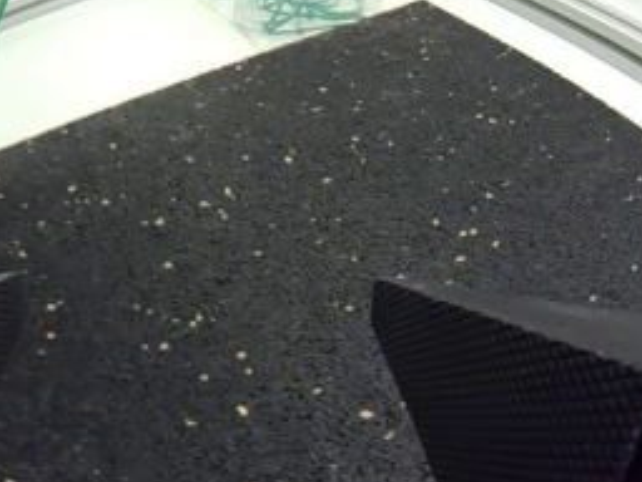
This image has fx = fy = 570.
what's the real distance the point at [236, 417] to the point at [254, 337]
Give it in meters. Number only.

0.048

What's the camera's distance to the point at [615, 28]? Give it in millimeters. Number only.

462

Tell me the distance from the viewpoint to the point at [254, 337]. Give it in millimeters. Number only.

300

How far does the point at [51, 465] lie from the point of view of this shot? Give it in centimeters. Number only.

24.7

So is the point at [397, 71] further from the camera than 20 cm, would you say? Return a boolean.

True

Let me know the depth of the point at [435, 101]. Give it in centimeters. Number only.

43.5

